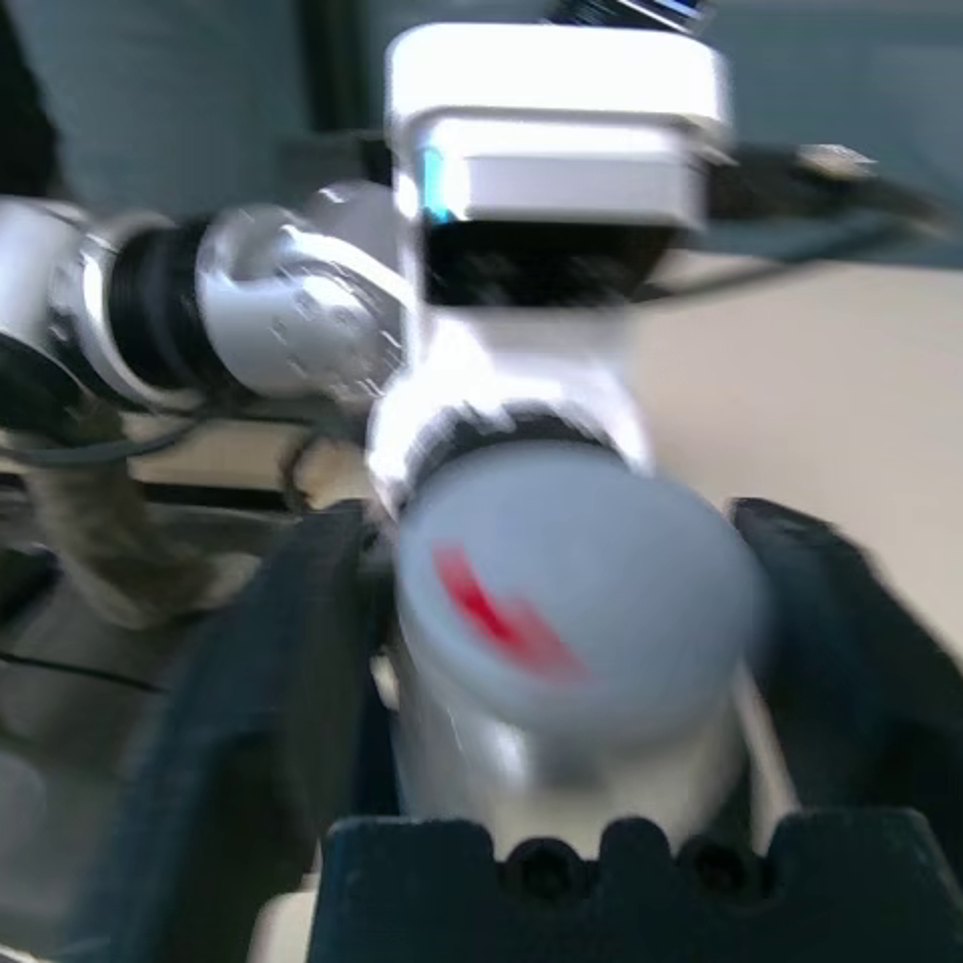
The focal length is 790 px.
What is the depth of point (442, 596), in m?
0.11
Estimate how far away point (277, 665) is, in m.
0.08
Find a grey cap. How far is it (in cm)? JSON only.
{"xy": [578, 596], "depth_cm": 10.4}
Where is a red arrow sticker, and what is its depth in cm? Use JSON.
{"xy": [510, 626], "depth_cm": 10.2}
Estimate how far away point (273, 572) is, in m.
0.10
